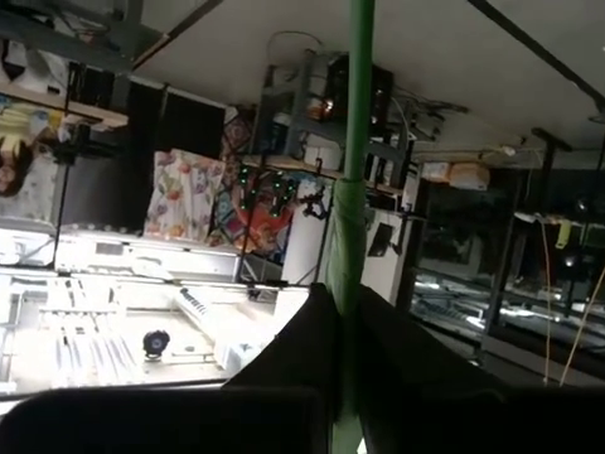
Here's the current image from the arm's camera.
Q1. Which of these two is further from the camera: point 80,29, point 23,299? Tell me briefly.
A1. The farther one is point 23,299.

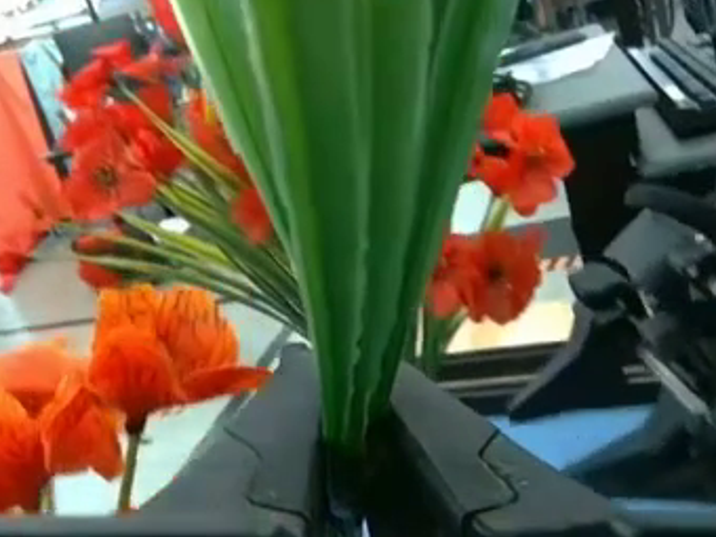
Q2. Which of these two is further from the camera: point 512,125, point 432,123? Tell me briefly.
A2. The farther one is point 512,125.

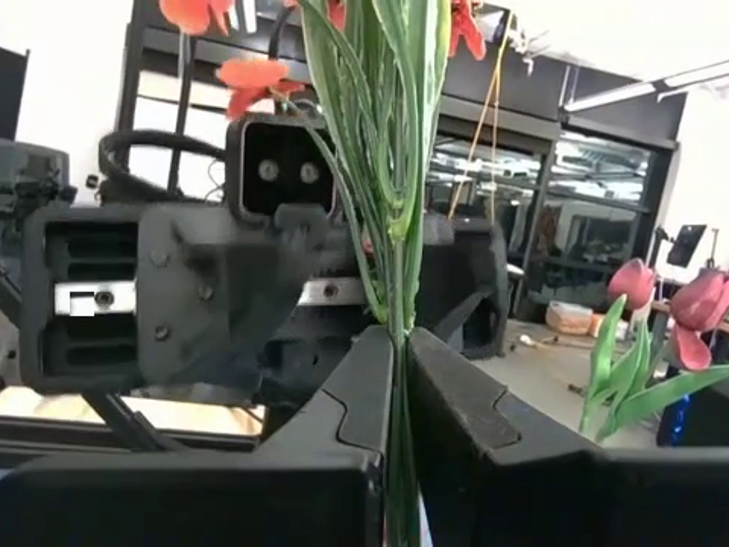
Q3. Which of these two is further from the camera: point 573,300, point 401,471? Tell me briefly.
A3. The farther one is point 573,300.

